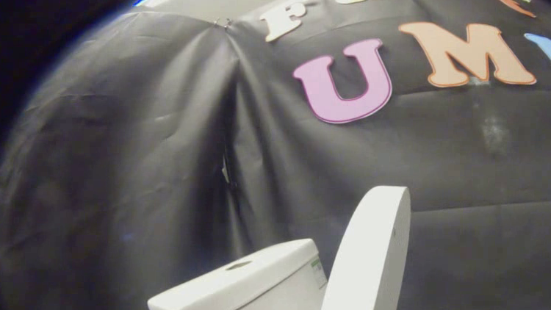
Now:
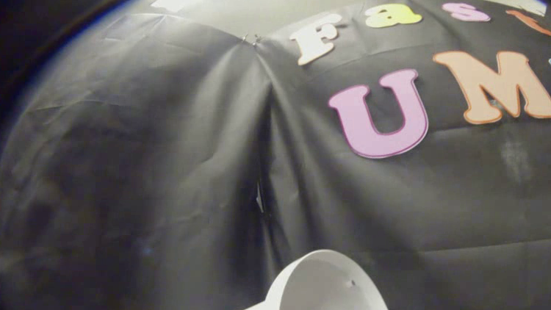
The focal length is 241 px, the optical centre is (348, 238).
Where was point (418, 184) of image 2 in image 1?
[382, 147]
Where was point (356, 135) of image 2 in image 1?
[320, 102]
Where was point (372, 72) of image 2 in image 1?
[338, 44]
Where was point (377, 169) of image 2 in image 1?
[341, 133]
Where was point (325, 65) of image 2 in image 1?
[291, 40]
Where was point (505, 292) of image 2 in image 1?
[478, 258]
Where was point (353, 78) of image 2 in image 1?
[318, 50]
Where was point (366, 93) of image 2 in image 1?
[330, 63]
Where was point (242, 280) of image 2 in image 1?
[204, 248]
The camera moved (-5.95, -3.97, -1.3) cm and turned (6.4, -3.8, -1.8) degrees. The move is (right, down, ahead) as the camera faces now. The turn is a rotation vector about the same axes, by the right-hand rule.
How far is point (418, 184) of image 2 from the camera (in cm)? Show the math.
Same point in image 1: (382, 147)
Lens distortion: too large to triangulate
Estimated depth ≈ 68.8 cm
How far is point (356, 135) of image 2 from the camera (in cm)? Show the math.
Same point in image 1: (320, 102)
Lens distortion: too large to triangulate
Estimated depth ≈ 75.4 cm
